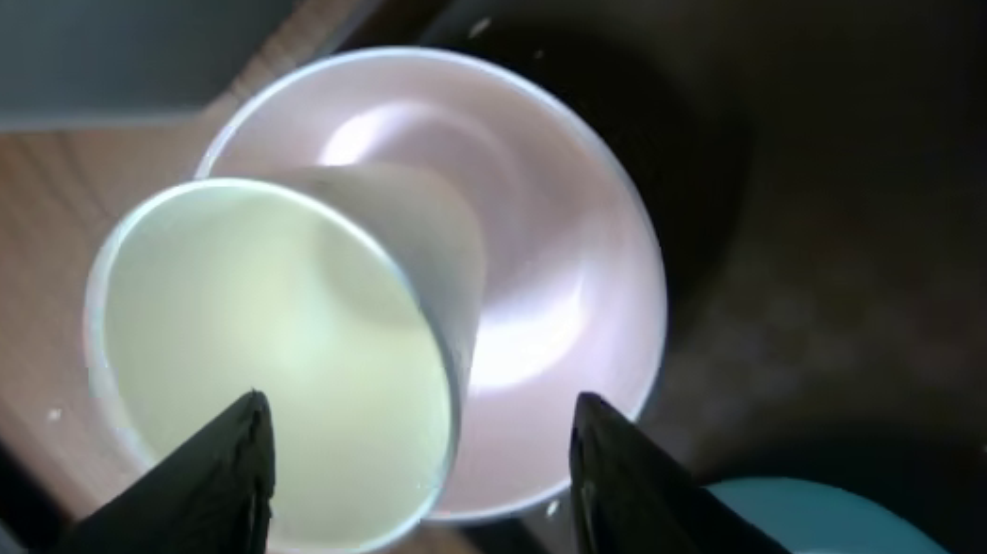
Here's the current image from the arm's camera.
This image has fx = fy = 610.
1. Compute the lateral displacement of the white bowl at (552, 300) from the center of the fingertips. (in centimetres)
About 3.7 cm right.
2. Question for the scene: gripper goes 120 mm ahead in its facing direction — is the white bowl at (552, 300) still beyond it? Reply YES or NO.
NO
